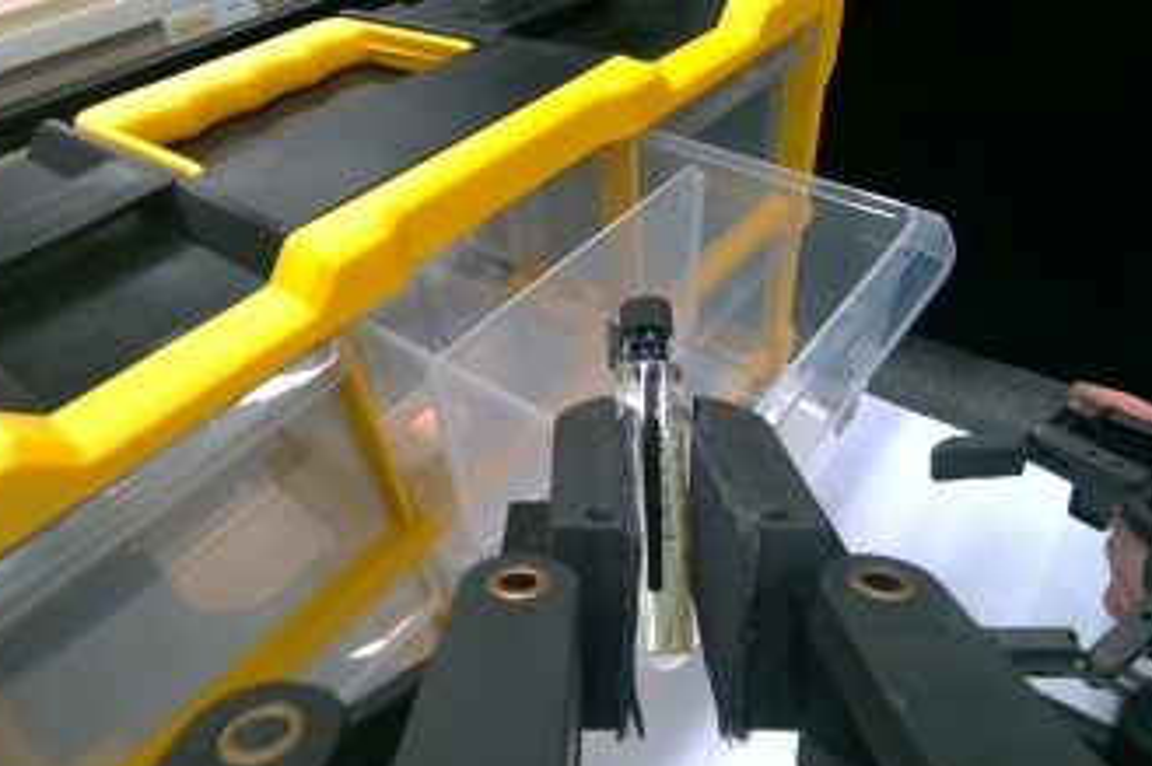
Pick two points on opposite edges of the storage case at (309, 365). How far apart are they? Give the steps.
True span ≈ 19.9 cm
Edge pixels: (161, 82), (436, 609)
Span in the image = √((436 − 161)² + (609 − 82)²) = 594 px
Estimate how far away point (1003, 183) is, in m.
1.079
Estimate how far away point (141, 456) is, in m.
0.146
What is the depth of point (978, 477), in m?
0.354
